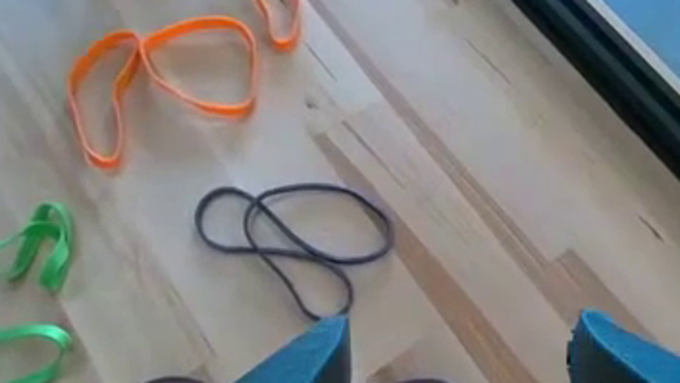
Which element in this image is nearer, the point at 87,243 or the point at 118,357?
the point at 118,357

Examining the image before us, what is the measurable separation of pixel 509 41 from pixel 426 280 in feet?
0.468

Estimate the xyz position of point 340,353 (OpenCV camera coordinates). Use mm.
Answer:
(0, 23, 88)

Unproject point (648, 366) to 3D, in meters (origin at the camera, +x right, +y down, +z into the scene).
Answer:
(0.041, 0.023, 0.077)

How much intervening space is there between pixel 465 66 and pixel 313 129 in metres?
0.087

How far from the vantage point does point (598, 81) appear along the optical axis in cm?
31.6

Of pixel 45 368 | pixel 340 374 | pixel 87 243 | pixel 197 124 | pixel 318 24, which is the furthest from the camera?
pixel 318 24

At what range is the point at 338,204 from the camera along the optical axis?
29.6cm

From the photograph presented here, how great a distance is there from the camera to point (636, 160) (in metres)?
0.300

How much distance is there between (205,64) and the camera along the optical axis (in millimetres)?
333

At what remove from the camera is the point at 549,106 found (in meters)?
0.316

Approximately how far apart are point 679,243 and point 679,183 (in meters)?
0.032

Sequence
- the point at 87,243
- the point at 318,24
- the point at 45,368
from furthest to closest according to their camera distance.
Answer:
the point at 318,24
the point at 87,243
the point at 45,368

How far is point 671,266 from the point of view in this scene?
0.276 m

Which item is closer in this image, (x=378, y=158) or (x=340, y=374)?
(x=340, y=374)

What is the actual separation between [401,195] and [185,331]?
11.4 centimetres

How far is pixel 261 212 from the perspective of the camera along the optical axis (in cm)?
29.6

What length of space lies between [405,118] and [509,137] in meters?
0.053

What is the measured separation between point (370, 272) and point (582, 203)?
0.108 m

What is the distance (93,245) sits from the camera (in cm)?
29.2

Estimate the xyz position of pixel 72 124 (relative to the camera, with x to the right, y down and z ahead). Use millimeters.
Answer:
(-128, -32, 320)

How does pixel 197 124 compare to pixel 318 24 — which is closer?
pixel 197 124

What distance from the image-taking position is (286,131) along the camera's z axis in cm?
31.4
